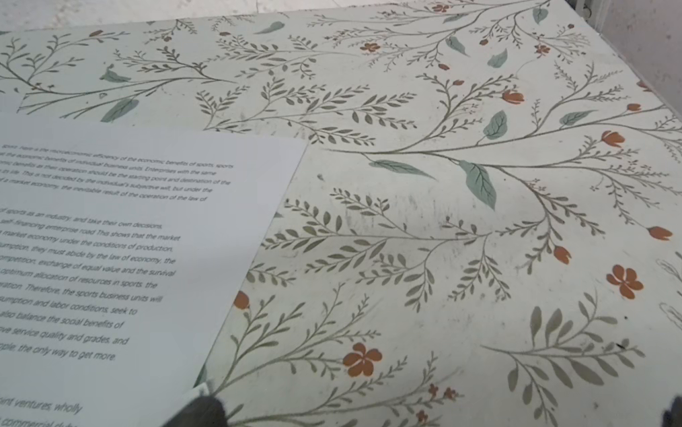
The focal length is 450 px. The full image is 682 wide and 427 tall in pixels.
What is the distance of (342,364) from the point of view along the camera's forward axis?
19.8 cm

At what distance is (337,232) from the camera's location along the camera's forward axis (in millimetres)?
242

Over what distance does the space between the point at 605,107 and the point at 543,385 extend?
0.20 meters

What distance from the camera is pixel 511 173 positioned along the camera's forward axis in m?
0.25

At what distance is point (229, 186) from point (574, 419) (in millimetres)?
205

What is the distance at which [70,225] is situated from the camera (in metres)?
0.27

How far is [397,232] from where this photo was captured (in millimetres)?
236

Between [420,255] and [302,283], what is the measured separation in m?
0.06

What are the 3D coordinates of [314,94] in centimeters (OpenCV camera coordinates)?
(-1.6, -7.9, 32.6)

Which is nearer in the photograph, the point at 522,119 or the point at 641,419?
the point at 641,419

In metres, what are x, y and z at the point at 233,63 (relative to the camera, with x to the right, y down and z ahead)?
(-0.078, -0.108, 0.363)

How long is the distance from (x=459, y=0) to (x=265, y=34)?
0.18 m

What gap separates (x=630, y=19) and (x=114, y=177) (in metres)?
0.44

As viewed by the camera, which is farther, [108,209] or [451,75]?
[451,75]

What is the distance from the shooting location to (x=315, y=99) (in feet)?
1.06

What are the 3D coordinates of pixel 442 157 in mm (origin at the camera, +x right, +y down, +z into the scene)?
(63, -32, 268)

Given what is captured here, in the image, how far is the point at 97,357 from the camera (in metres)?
0.22

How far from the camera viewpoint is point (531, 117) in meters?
0.28

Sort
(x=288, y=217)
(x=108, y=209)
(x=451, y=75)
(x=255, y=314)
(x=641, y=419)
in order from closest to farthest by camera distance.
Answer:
(x=641, y=419)
(x=255, y=314)
(x=288, y=217)
(x=108, y=209)
(x=451, y=75)

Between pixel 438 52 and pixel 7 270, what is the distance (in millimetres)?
283

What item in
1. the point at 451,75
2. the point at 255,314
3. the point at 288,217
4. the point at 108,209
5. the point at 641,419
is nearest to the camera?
the point at 641,419

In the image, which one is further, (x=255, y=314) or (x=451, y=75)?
(x=451, y=75)

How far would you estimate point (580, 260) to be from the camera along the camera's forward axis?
0.21 m
